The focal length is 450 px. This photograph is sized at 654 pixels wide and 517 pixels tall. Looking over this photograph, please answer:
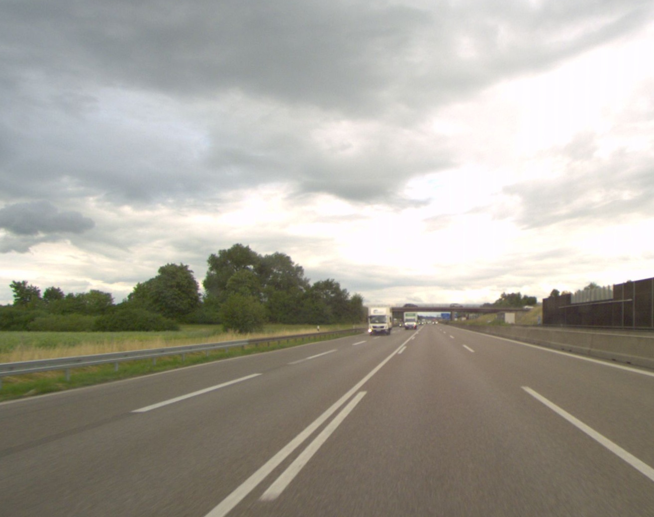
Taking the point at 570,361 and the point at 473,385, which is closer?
the point at 473,385

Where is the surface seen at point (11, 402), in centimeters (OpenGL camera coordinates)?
(-677, -330, -1142)

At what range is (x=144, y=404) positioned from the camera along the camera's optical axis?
10.5m

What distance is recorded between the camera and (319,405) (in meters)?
9.20

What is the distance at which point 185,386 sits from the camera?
13.2 metres

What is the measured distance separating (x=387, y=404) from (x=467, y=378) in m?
4.06

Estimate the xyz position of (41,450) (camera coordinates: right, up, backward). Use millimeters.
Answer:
(-3861, -2722, -6992)

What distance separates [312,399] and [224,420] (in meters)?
2.26

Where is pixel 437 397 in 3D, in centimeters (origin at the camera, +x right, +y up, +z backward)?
(235, -293, -906)

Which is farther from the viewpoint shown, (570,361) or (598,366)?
(570,361)

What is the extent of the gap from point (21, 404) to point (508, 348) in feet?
65.9

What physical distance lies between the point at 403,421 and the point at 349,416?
3.67 ft

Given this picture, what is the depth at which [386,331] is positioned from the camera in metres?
51.9

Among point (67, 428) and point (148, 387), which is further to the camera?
point (148, 387)

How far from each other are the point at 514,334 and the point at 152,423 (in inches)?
1163

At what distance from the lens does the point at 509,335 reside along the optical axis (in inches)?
1328

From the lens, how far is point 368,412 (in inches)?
316

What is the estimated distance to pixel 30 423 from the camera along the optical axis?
9.05 meters

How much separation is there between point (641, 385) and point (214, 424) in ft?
30.0

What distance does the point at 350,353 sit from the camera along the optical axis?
23.3m

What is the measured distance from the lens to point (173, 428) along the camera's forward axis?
7.89m

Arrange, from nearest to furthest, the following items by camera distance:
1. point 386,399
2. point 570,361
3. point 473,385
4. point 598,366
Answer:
1. point 386,399
2. point 473,385
3. point 598,366
4. point 570,361

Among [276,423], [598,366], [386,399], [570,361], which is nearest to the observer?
[276,423]
